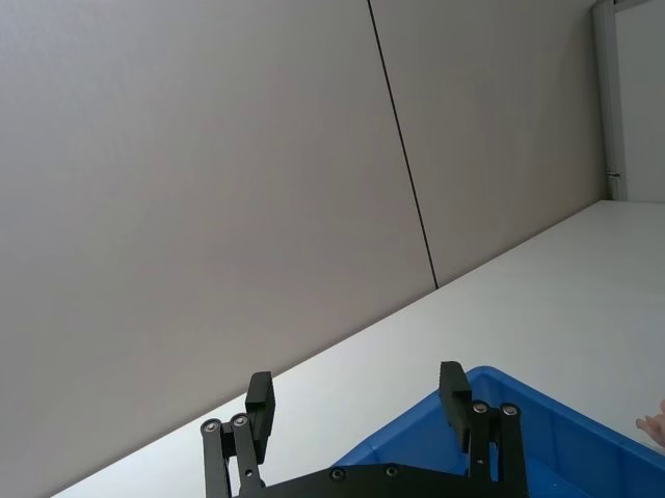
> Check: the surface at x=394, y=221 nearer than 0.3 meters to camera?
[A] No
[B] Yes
[A]
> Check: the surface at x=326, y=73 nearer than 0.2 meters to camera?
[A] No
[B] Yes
[A]
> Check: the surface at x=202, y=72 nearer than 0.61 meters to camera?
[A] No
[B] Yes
[B]
